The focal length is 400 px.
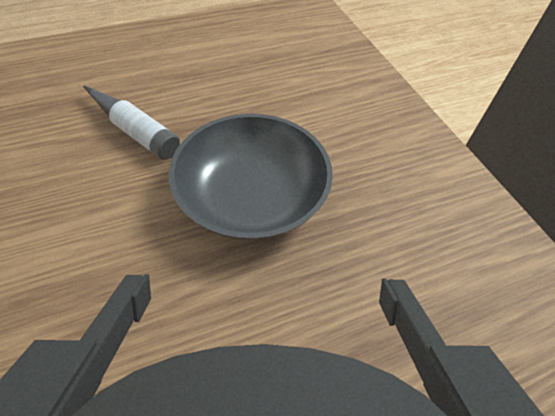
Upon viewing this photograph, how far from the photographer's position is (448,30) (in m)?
1.719

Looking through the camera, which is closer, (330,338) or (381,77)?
(330,338)

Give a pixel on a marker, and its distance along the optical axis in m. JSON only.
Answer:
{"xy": [137, 125], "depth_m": 0.248}

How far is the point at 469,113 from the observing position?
140.6 centimetres

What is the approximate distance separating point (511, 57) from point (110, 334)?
1915 millimetres

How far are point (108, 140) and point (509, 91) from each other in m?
0.633

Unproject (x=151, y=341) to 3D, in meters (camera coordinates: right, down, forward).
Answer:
(-0.059, 0.063, 0.187)

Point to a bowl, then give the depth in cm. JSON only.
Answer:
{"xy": [251, 176], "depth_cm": 24.3}

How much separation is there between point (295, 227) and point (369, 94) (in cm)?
15.2

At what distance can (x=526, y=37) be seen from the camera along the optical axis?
1710 millimetres

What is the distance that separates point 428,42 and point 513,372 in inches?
68.52

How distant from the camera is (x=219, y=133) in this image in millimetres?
246

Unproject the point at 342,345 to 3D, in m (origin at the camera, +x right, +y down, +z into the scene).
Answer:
(0.031, 0.066, 0.189)

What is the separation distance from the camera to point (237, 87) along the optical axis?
299mm

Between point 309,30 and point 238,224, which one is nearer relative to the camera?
point 238,224

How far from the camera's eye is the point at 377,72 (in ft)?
1.038

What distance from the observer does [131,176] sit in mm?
245

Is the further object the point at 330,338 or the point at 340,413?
the point at 330,338

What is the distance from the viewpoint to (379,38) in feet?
5.455
